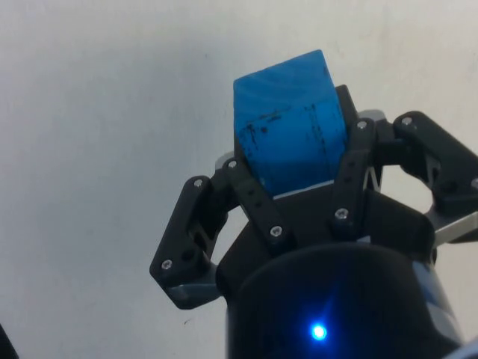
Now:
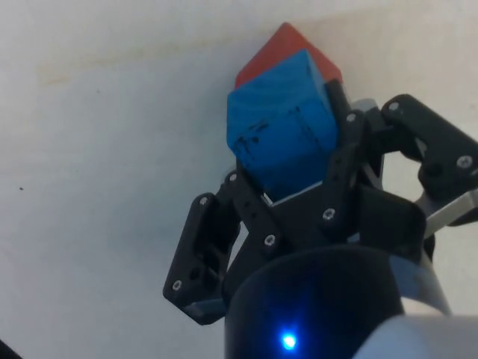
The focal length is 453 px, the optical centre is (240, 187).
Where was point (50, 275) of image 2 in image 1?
[37, 114]
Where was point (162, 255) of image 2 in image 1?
[176, 107]
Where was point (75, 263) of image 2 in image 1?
[73, 101]
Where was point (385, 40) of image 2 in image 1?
out of view
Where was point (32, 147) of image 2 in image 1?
out of view
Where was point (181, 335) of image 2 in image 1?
[160, 224]
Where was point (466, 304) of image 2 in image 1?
hidden
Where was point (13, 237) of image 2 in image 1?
[12, 49]
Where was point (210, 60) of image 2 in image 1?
out of view
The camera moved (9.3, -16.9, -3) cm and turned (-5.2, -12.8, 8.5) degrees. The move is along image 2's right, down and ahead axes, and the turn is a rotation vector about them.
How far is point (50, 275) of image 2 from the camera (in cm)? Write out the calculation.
In image 1: (37, 114)
Lens distortion: small
Without the rotation = (37, 114) rotated by (5.2, 12.8, -8.5) degrees = (136, 100)
Disparity in y = 100 - 275 = -175 px
Pixels from centre = 100 - 187 = -87 px
Depth = (focal length * move down - pixels from centre * move ahead) / disparity = (453 * (-16.9) - (-87) * (-3)) / (-175) = (-7655.7 - 261) / (-175) = -7916.7 / (-175) = 45.2 cm
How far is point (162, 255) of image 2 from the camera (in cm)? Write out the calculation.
In image 1: (176, 107)
Lens distortion: small
Without the rotation = (176, 107) rotated by (5.2, 12.8, -8.5) degrees = (263, 68)
Disparity in y = 68 - 255 = -187 px
Pixels from centre = 68 - 187 = -119 px
Depth = (focal length * move down - pixels from centre * move ahead) / disparity = (453 * (-16.9) - (-119) * (-3)) / (-187) = (-7655.7 - 357) / (-187) = -8012.7 / (-187) = 42.8 cm
